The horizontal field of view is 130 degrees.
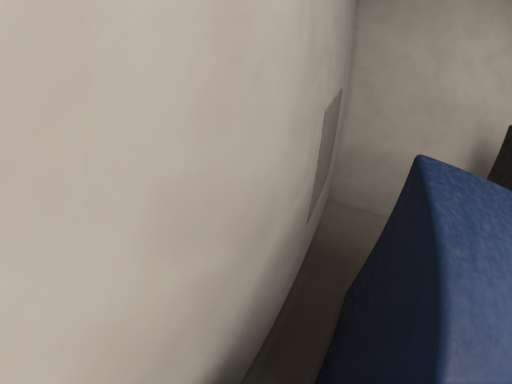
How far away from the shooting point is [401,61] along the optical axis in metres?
1.890

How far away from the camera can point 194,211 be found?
1.093 feet

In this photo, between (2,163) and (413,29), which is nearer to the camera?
(2,163)

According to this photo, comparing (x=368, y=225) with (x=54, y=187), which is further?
(x=368, y=225)

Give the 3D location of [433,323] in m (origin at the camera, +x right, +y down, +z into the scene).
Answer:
(0.508, 0.377, 0.423)

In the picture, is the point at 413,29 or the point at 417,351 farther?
the point at 413,29

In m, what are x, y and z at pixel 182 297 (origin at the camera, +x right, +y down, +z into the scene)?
(-0.132, 0.190, 0.360)

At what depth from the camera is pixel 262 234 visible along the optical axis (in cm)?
69.6

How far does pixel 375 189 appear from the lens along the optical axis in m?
2.986

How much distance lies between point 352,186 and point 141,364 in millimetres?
3333

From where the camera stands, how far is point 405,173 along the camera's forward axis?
2618 millimetres

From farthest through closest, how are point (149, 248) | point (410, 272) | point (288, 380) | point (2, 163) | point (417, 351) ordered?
point (288, 380), point (410, 272), point (417, 351), point (149, 248), point (2, 163)

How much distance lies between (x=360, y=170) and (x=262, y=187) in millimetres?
2803

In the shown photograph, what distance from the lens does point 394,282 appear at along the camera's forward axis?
2.940 feet

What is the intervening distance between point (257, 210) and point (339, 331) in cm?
170.4

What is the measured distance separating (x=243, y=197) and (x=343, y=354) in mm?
1398

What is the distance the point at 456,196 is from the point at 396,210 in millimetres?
525

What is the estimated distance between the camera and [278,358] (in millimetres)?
1687

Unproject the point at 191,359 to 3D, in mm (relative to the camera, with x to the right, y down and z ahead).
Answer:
(-169, 438, 458)

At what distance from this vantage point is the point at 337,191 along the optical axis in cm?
332.7

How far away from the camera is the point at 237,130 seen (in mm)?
381

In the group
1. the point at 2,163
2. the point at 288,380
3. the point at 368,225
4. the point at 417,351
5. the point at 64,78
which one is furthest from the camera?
the point at 368,225

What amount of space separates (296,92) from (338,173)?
9.043ft
